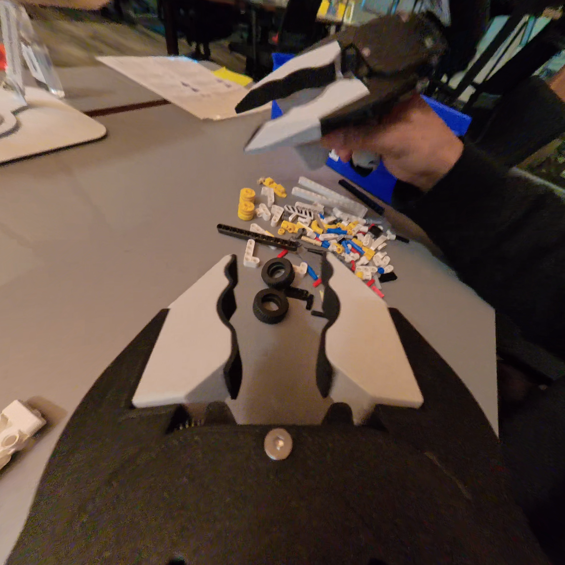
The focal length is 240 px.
Input: What's the range from the camera to the spot at pixel (x=252, y=417)? Report lengths in cm.
Output: ~15.9 centimeters
Input: the depth at the spot at pixel (x=30, y=159)? Report lengths in cm.
Output: ~25.8 centimeters
Input: Estimate the distance between the camera and the spot at pixel (x=448, y=453). Report lengths in cm.
Output: ~5.2 centimeters
Input: Distance of the spot at pixel (x=67, y=261) from the lens? Report lengths in cm.
Output: ~19.6 centimeters
